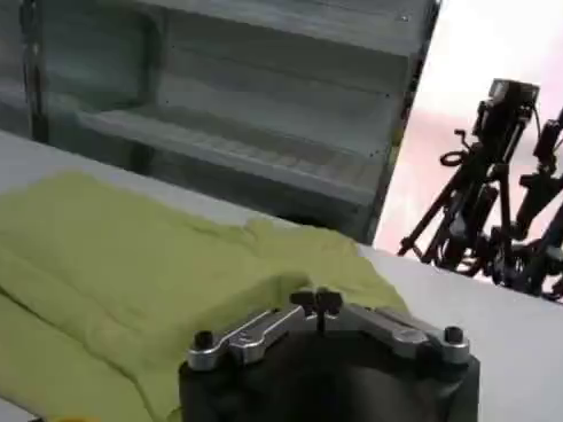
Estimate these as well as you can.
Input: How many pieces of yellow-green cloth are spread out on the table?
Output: There is one piece of yellow-green cloth on the table.
Input: Report the depth value at the T-shirt at [109, 258]. I need it in m. A rough figure will do.
Output: Approximately 0.39 m
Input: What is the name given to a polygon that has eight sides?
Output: An octagon
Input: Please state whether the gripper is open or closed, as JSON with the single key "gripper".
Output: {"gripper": "closed"}
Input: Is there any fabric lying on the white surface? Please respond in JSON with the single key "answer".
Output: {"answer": "yes"}
